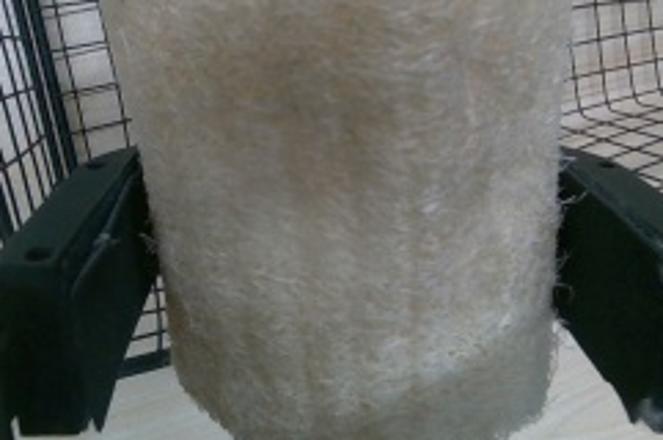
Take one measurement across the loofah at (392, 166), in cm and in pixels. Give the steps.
Real size ~ 5.2 cm
Edges: (144, 166), (557, 166)
Size in the image = 557 - 144 = 413 px
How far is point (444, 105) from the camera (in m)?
0.06
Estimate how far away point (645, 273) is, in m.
0.07
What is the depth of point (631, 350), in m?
0.07
